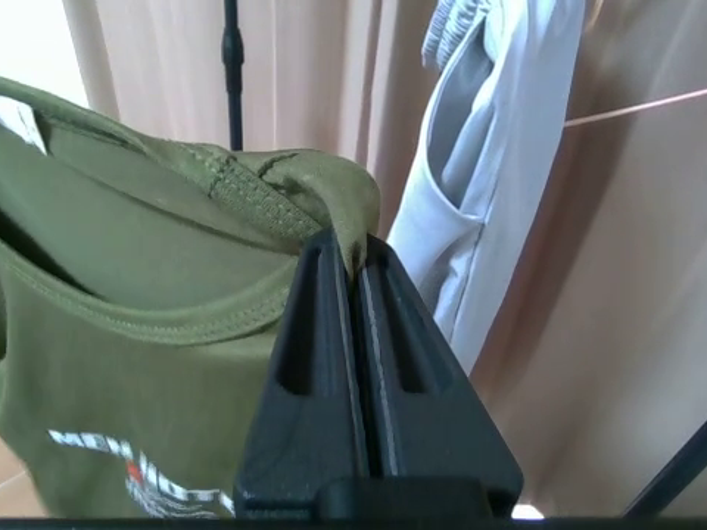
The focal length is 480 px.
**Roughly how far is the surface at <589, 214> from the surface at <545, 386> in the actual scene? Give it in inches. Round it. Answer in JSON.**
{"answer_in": 12}

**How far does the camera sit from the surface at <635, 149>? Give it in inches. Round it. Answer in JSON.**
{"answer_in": 21}

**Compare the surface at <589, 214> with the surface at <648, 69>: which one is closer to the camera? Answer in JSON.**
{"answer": "surface at <648, 69>"}

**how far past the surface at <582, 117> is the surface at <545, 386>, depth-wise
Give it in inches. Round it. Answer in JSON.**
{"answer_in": 9}

